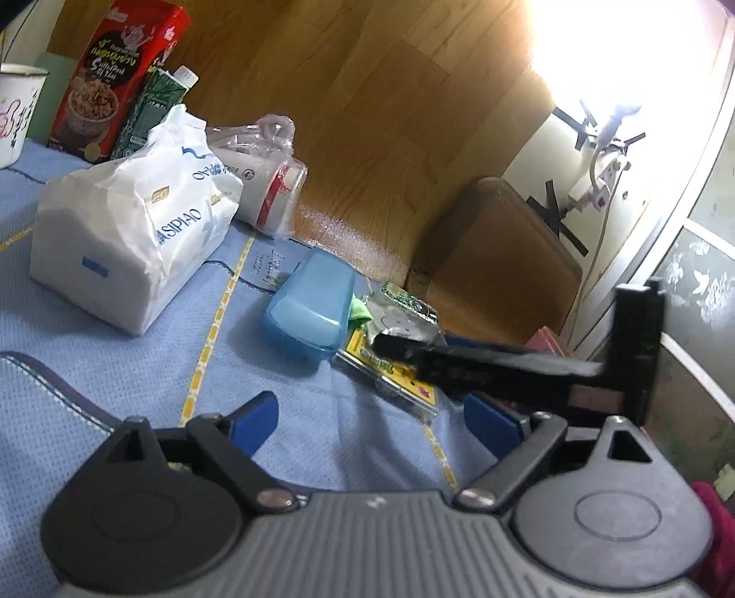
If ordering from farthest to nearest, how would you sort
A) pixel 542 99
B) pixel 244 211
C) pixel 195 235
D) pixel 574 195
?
pixel 574 195, pixel 542 99, pixel 244 211, pixel 195 235

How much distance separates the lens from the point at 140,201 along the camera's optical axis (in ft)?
0.376

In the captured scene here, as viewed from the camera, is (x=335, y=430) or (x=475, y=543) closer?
(x=475, y=543)

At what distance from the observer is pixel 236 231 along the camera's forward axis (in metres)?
0.303

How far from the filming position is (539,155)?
46.9 cm

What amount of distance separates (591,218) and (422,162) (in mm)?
388

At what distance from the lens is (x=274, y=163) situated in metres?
0.321

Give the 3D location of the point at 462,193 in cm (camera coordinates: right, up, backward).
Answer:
(12.9, 18.3, -47.8)

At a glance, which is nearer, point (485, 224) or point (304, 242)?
point (304, 242)

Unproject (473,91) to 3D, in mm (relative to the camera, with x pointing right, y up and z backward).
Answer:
(136, 312, -389)

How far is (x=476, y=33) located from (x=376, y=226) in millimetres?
326

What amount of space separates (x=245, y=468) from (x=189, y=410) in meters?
0.079

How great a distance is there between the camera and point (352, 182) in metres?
0.436

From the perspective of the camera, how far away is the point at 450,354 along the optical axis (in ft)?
0.552

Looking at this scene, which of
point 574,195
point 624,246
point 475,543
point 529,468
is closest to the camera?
point 475,543

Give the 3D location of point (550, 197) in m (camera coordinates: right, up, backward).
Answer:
(0.304, 0.206, -0.517)

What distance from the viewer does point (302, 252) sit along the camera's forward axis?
0.364 m

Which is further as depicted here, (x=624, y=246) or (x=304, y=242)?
(x=624, y=246)

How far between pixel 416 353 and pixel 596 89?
23.92 inches

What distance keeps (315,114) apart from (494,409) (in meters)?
0.404

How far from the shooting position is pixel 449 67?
1.194 feet

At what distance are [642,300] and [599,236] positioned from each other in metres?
0.608

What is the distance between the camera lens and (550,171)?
1.603 ft
